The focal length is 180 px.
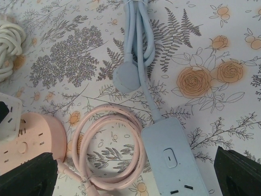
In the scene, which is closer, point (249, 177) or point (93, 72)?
point (249, 177)

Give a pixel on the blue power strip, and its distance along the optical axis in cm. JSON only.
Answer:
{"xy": [170, 159], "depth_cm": 17.0}

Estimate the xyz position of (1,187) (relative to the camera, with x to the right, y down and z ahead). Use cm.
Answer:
(-4.5, 3.1, 6.1)

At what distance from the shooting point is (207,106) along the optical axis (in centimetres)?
19.6

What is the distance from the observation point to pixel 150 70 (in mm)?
234

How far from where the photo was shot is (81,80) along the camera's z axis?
274 millimetres

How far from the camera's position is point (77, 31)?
12.03 inches

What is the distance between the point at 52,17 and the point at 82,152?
0.883ft

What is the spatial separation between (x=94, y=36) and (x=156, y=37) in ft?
0.344

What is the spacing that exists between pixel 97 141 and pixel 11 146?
12.8cm

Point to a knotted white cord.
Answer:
(2, 45)

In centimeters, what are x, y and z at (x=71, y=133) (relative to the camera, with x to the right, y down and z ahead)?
(-8.6, 5.2, 25.6)

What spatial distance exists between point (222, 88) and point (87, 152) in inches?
7.39

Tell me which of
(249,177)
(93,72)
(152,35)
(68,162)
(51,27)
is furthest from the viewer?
(51,27)

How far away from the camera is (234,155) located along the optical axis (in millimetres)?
83

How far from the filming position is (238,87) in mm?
188

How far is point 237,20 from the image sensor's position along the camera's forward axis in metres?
0.208

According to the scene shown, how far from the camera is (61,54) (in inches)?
12.04

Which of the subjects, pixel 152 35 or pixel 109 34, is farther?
pixel 109 34
